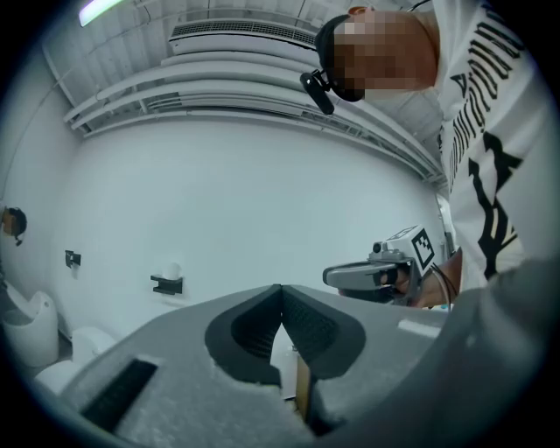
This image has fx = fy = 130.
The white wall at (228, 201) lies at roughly thirty-four inches from the camera.
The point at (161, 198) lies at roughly thirty inches from the camera.
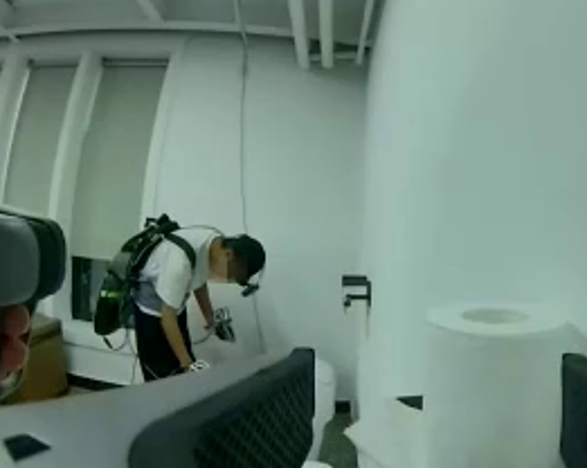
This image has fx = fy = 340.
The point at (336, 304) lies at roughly ninety-six inches from the camera.
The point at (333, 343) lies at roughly ninety-six inches from the camera.
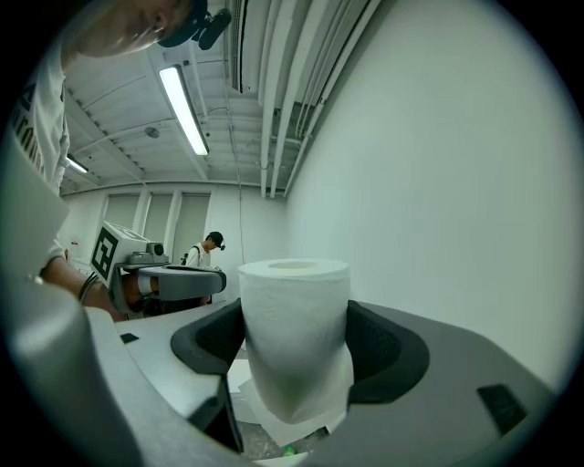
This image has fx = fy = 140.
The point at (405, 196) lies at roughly fourteen inches from the camera.
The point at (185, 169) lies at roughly ninety-one inches from the camera.
